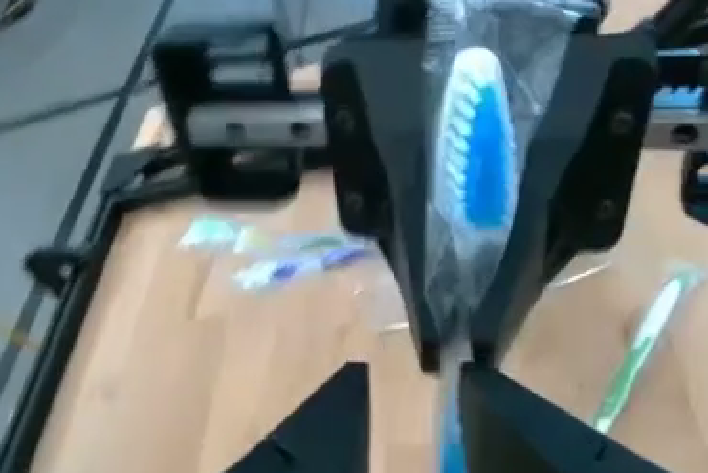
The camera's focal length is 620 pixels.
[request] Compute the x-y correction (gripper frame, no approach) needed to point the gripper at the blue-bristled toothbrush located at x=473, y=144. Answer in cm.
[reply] 1.2 centimeters right / 3.9 centimeters up
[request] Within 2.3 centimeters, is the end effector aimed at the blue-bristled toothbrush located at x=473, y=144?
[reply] No
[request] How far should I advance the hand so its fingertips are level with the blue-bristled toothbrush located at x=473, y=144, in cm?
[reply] 1.8 centimeters
